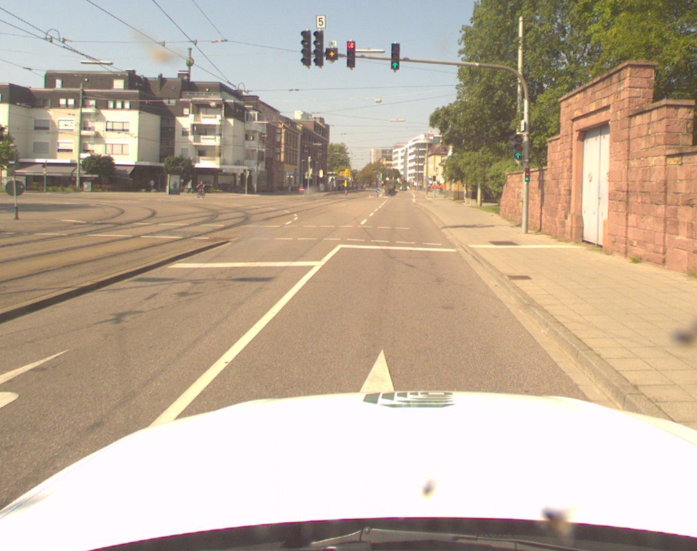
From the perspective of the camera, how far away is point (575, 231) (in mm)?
13827

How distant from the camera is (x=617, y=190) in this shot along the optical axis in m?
10.7

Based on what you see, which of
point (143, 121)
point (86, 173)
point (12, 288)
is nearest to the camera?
point (12, 288)

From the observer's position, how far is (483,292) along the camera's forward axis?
7.98 m

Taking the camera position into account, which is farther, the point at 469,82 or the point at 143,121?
the point at 143,121

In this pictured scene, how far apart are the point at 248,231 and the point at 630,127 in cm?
1188

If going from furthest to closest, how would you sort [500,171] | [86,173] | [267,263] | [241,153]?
[241,153] > [86,173] > [500,171] > [267,263]

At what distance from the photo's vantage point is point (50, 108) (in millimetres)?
69080

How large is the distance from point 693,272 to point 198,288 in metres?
7.49

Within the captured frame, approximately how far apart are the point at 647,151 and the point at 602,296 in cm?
416

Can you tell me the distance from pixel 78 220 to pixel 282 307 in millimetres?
17901

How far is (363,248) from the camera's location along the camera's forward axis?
522 inches

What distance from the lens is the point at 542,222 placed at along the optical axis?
17.3 meters

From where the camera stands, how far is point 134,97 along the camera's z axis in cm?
6818

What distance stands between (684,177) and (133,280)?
8991 millimetres

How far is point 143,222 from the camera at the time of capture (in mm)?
21804

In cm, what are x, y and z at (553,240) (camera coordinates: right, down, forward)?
(553, -92, 1422)

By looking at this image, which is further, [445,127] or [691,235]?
[445,127]

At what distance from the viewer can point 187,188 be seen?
7111cm

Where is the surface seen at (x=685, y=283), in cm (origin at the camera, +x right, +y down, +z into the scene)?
(476, 13, 740)

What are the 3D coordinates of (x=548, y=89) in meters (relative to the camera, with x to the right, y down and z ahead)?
(9.92, -8.99, 25.16)

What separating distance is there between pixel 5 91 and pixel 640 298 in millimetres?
77204
